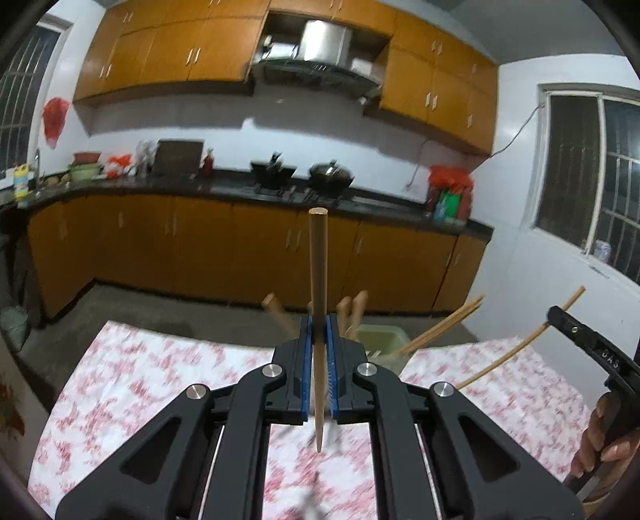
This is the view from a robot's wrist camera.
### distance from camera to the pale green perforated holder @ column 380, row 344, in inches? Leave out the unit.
13.8

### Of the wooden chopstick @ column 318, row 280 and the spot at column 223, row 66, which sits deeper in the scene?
spot at column 223, row 66

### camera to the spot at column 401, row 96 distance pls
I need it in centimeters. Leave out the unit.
136.5

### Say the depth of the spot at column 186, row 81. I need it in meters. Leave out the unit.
1.112

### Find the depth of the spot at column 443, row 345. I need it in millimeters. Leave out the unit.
1545

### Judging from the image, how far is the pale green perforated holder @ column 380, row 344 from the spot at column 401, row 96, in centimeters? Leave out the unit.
168.2

